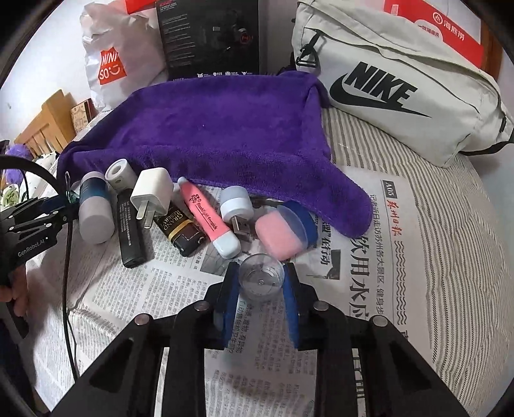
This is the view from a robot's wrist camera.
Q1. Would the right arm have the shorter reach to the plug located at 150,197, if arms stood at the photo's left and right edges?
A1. No.

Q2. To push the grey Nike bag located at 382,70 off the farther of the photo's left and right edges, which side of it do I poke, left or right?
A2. Right.

